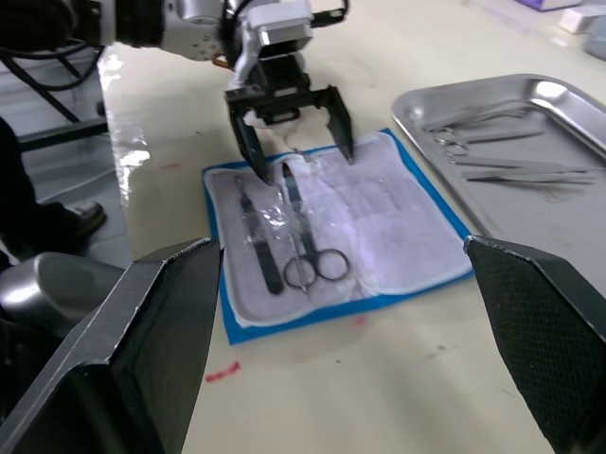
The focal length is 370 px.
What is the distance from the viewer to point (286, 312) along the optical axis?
0.231 meters

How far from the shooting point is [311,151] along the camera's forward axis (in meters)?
0.329

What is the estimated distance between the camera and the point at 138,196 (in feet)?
0.971

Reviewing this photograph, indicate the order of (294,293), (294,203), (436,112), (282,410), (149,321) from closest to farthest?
1. (149,321)
2. (282,410)
3. (294,293)
4. (294,203)
5. (436,112)

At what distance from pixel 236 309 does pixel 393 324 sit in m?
0.098

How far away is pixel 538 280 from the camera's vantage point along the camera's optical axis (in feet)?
0.233

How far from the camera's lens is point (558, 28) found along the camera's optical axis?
55.0cm

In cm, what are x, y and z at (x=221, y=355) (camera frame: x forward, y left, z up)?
(21.3, 4.8, -7.5)

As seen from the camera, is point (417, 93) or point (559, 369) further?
point (417, 93)

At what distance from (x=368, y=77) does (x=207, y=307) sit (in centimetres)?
40.0

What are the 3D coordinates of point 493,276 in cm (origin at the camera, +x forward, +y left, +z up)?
(8.8, -4.5, -1.3)

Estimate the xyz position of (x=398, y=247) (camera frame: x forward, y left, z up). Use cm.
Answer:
(26.3, -6.6, -1.6)

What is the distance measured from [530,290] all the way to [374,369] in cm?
15.5

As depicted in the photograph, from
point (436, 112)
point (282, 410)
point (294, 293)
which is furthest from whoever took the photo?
point (436, 112)

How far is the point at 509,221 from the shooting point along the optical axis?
0.944 feet

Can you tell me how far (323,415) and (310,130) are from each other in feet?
0.809

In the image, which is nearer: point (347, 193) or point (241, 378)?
point (241, 378)

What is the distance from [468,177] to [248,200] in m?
0.187

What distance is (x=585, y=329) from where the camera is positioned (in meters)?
0.060

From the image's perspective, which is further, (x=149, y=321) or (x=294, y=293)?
(x=294, y=293)

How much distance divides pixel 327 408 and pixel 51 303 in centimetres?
30.4

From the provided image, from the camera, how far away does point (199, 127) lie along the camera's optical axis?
1.167 ft

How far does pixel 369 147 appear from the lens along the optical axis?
33.7 cm
